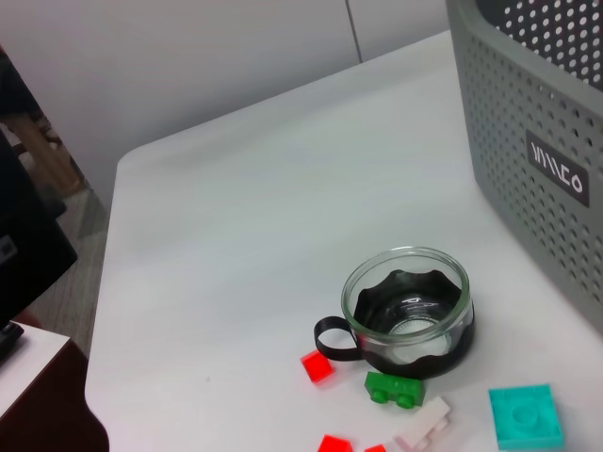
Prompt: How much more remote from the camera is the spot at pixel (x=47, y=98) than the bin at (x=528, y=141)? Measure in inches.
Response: 16.1 in

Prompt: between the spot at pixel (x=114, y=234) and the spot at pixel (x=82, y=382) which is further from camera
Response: the spot at pixel (x=82, y=382)

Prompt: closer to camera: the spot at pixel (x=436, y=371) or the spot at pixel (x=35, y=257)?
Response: the spot at pixel (x=436, y=371)

